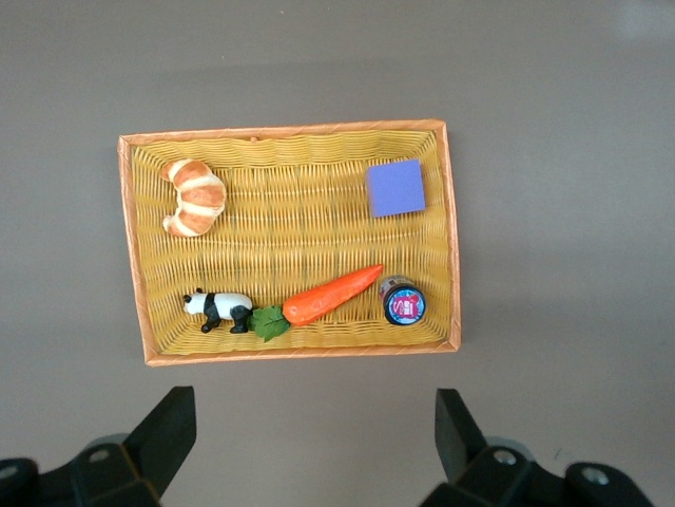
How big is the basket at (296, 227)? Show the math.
Real span ≈ 39.4 cm
Opposite edges: (128, 250), (456, 234)
Apparent span = √((456 - 128)² + (250 - 234)²) = 328 px
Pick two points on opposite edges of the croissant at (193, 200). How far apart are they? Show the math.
Real span ≈ 9.4 cm
Opposite edges: (191, 159), (195, 235)
Apparent span = √((195 - 191)² + (235 - 159)²) = 76 px
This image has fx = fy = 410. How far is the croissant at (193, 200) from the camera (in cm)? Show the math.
Depth = focal length · real span / apparent span = 410 · 9.4 / 76 = 50.7 cm
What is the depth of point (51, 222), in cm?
55.1
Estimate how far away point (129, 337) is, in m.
0.564
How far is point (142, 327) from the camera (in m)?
0.498
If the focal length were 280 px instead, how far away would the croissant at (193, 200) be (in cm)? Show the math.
Depth = focal length · real span / apparent span = 280 · 9.4 / 76 = 34.6 cm
